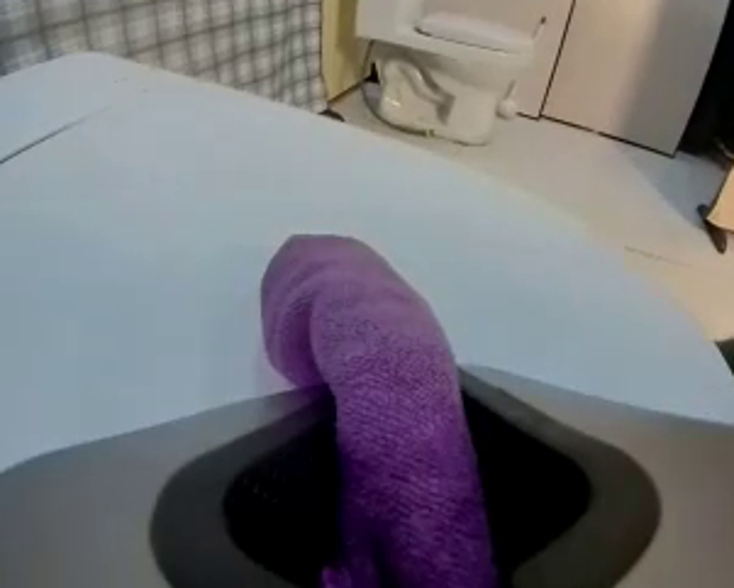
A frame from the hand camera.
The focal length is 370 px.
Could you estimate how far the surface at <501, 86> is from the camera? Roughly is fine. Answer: 1.13 m
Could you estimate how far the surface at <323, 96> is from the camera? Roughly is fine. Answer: 1.18 m
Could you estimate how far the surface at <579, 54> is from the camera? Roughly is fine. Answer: 1.29 m
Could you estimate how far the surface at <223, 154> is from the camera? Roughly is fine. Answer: 0.23 m
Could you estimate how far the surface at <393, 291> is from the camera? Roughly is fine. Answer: 0.11 m
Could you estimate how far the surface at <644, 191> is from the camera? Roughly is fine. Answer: 1.19 m
